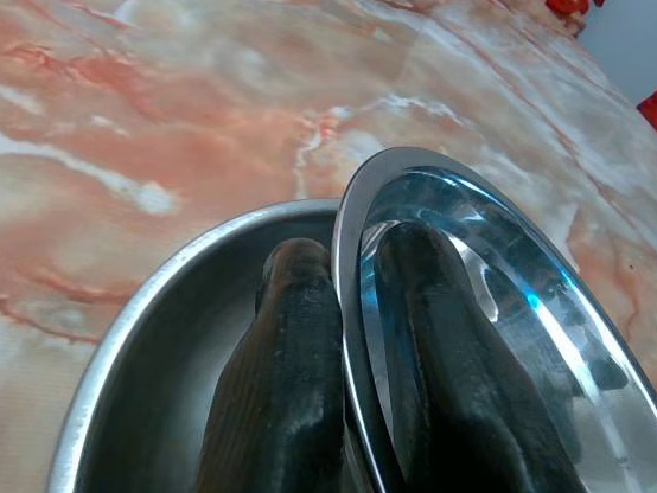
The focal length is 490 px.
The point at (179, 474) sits 11.7 centimetres from the camera.
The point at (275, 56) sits 29.8 centimetres from the camera.
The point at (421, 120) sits 31.7 centimetres from the camera.
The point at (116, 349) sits 11.2 centimetres from the camera.
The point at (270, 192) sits 21.7 centimetres from the camera.
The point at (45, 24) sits 23.1 centimetres from the camera.
